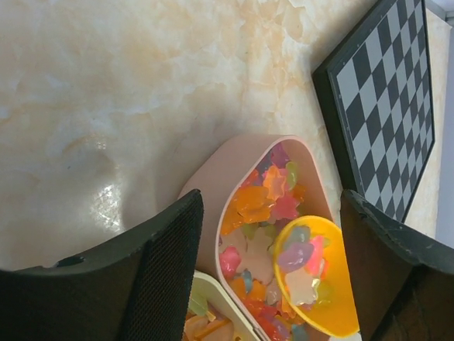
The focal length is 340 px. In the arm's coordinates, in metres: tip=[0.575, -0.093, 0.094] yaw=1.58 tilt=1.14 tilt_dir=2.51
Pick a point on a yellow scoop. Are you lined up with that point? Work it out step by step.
Yellow scoop: at (331, 318)
Where the gripper would land if it went straight down: (231, 192)
Gap right in the image ≈ 0.080 m
Gap up in the image ≈ -0.094 m
Image right, in the arm's axes = (cos(yaw), sin(yaw)) = (cos(1.58), sin(1.58)) = (-0.009, 1.000)
Image up, in the arm's axes = (-sin(yaw), cos(yaw)) = (-1.000, -0.009)
Move = gap right × image right + gap up × image up = 0.080 × (-0.009, 1.000) + (-0.094) × (-1.000, -0.009) = (0.093, 0.081) m
New position = tip + move = (0.575, -0.093) + (0.093, 0.081) = (0.668, -0.012) m
Distance to move = √(0.093² + 0.081²) = 0.123 m
Lined up (within 0.02 m)? 0.123 ≥ 0.02, so no
